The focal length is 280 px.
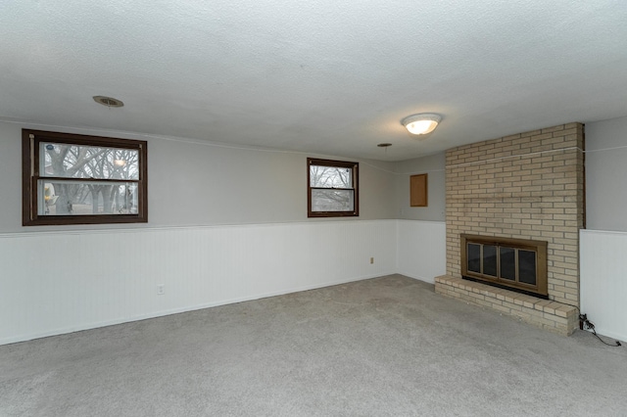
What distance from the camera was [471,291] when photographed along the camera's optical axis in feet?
13.0

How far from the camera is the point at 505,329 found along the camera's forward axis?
10.4 ft

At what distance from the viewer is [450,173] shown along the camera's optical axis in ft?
15.1

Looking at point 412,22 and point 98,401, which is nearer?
point 412,22

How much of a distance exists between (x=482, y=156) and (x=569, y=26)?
2.89 metres

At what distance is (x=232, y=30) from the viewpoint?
1506 mm

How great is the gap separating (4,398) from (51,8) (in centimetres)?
269

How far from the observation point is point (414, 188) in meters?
5.37

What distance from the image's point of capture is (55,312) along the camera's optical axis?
3158mm

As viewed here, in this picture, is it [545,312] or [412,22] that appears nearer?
[412,22]

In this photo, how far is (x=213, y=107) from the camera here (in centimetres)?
267

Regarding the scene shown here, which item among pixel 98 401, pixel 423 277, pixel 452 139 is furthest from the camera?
pixel 423 277

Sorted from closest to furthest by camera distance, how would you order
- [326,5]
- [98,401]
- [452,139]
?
[326,5], [98,401], [452,139]

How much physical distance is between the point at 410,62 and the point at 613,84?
175 centimetres

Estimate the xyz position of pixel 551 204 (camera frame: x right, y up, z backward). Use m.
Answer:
(2.87, 0.05, -3.41)

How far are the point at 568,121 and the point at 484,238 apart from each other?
5.70 feet

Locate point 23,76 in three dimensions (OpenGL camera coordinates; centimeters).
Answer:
(-208, 95, -203)

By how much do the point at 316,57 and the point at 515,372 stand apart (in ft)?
9.53

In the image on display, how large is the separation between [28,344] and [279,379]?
9.12 ft

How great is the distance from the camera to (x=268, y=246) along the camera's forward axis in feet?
14.6

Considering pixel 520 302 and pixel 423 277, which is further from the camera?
pixel 423 277

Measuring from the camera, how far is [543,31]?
60.1 inches

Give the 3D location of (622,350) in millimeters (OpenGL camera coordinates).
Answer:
(2971, -1370, -2713)
